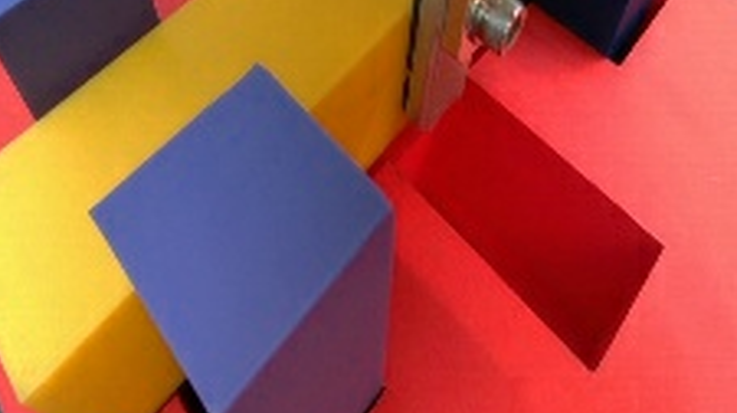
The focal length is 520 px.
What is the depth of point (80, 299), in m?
0.08
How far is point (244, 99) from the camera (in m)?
0.08
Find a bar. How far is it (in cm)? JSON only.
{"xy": [214, 27], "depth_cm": 11.1}
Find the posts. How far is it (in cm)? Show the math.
Position in the image: (260, 263)
Edges: (174, 348), (391, 239)
Apparent span = √((391 - 174)² + (348 - 239)²) = 243 px
True span ≈ 3.0 cm
Depth = focal length · true span / apparent span = 520 · 3.0 / 243 = 6.4 cm
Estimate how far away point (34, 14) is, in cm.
9.7
